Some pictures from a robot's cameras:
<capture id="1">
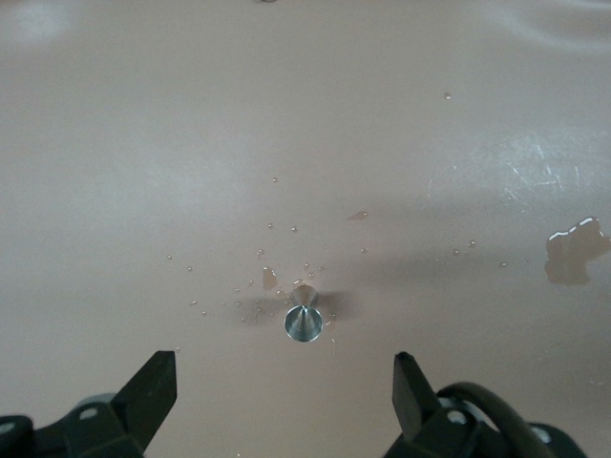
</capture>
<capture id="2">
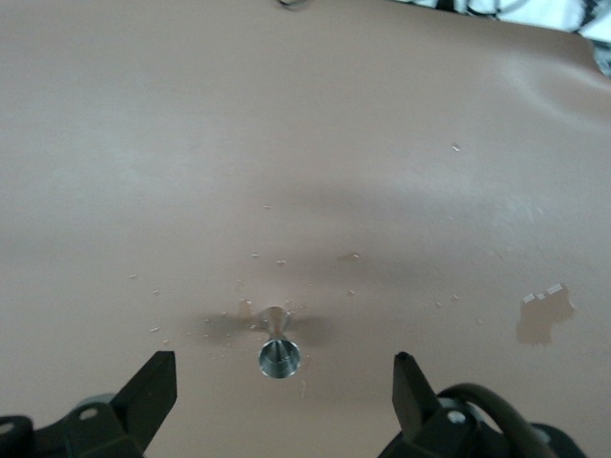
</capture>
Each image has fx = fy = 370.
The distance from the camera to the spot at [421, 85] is 510 millimeters.
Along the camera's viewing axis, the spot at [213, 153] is 482 millimeters out.
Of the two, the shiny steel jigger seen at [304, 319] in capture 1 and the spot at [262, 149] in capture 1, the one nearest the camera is the shiny steel jigger seen at [304, 319] in capture 1.
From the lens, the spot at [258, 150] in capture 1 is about 548 millimeters away.
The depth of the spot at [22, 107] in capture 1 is 539 millimeters.
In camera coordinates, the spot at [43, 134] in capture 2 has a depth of 449 millimeters.
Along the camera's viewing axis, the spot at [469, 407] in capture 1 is 154 millimeters out.
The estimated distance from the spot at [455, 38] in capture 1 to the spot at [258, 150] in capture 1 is 330 millimeters.
